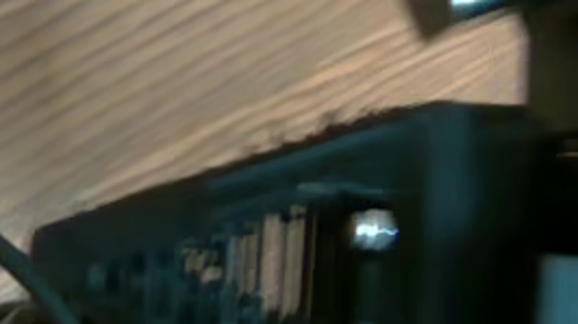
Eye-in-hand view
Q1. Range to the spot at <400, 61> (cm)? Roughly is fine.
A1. 48 centimeters

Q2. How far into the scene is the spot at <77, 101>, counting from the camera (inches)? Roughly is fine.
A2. 11 inches

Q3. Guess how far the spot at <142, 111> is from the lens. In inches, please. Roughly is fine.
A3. 12 inches

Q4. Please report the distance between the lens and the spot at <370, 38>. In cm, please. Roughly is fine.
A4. 44 centimeters

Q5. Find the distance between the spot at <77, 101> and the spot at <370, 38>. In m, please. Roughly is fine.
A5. 0.22 meters

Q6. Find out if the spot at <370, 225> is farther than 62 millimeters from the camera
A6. yes

